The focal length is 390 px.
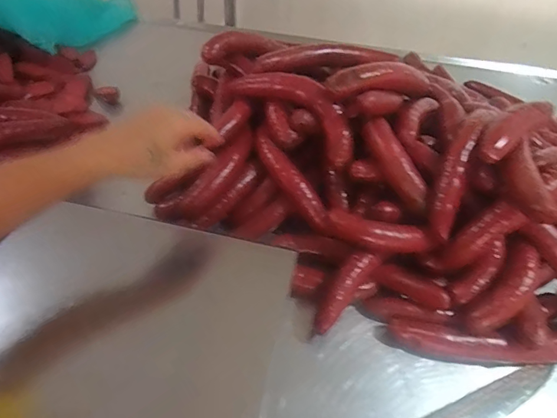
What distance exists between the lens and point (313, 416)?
464 mm

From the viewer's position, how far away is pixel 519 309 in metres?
0.50

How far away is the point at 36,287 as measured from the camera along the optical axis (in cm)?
46.9

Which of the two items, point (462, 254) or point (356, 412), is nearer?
point (356, 412)

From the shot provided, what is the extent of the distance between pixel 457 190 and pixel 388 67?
0.21 m

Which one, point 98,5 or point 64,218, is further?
point 98,5

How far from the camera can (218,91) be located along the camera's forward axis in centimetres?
71.2

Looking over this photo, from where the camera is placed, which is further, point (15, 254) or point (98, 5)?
point (98, 5)

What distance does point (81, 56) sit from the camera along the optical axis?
3.127 feet

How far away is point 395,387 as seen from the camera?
1.642 ft

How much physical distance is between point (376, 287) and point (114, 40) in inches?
37.29

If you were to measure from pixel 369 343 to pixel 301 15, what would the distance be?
2.10 meters

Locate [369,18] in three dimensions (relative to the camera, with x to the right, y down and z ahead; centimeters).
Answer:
(49.7, -104.5, 218.6)

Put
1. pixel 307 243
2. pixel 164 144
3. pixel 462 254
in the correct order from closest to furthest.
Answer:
1. pixel 164 144
2. pixel 462 254
3. pixel 307 243

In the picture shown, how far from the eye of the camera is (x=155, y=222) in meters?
0.53

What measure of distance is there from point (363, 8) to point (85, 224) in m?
2.14

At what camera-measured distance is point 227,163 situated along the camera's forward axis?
604mm

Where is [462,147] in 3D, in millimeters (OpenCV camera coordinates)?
(243, -81, 537)

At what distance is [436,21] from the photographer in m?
2.15

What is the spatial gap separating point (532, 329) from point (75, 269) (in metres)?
0.57

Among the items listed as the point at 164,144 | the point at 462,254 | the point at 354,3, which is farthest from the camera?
the point at 354,3

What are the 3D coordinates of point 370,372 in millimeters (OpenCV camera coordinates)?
(117, 210, 509)

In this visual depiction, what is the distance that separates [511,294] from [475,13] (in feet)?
6.87
